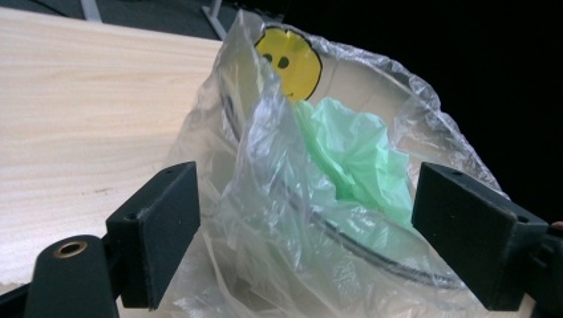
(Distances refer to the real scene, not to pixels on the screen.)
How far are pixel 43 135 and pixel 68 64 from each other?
0.342 feet

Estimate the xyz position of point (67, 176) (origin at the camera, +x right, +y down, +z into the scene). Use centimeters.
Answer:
(-16.7, 1.4, 22.3)

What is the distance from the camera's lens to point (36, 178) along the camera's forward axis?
0.213 m

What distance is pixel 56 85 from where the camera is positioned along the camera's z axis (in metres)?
0.273

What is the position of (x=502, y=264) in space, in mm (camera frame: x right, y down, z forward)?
(53, 25, 68)

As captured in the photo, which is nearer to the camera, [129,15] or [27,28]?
[27,28]

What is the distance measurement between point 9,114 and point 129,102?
0.307ft

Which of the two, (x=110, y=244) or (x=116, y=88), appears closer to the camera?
(x=110, y=244)

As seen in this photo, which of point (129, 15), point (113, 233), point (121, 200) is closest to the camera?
point (113, 233)

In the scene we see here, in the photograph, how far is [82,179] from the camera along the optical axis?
227 millimetres

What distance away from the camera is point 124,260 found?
64mm

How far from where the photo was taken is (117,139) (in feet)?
0.865

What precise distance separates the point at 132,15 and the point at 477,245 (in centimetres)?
201.2

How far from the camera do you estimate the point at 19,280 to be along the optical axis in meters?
0.172

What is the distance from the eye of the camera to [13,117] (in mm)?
235

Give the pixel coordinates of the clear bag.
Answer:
(266, 219)

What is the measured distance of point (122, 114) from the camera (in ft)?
0.935

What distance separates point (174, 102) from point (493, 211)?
32.2cm
